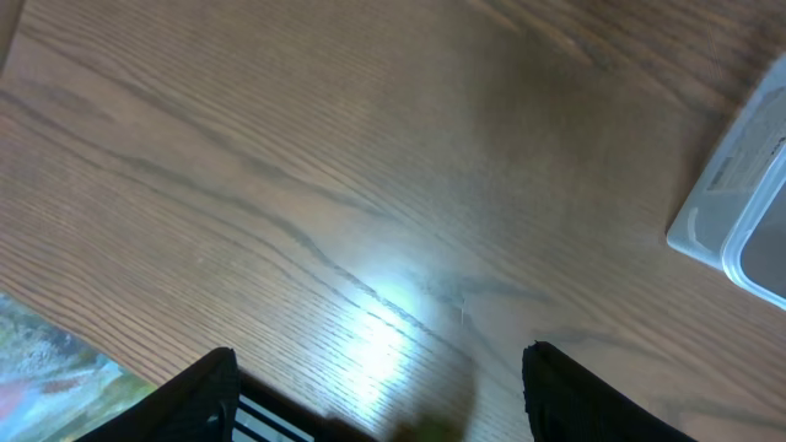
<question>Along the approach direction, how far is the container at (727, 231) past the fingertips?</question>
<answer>13.1 cm</answer>
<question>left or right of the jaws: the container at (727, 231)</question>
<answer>right</answer>
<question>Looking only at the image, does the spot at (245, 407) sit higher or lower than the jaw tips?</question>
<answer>lower</answer>
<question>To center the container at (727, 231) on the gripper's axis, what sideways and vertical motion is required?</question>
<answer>right: 19.1 cm and down: 3.2 cm</answer>
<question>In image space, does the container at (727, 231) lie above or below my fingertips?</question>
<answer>above</answer>
